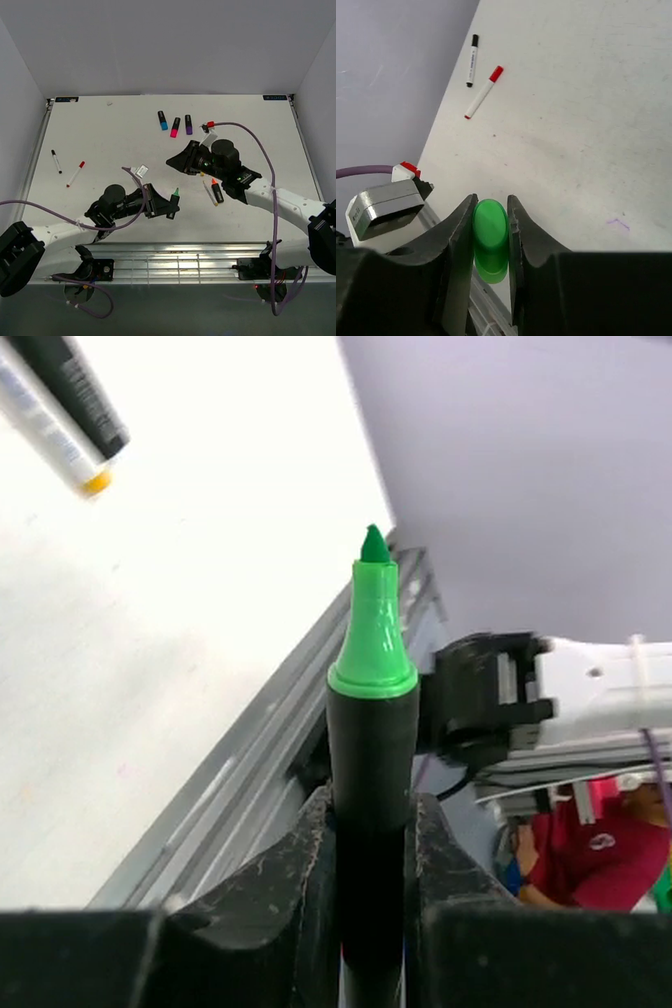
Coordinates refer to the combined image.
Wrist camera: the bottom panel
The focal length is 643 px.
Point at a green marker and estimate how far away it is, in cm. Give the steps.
Position in the image: (370, 746)
Edge pixels: (332, 776), (410, 776)
Size in the image = 410 − 332 = 78 px
Actual size ≈ 1.4 cm
Depth = focal length × actual size ÷ size in the image = 643 × 1.4 ÷ 78 = 11.5 cm
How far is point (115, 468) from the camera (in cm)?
29.6
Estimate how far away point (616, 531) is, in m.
0.661
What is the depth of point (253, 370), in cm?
42.8
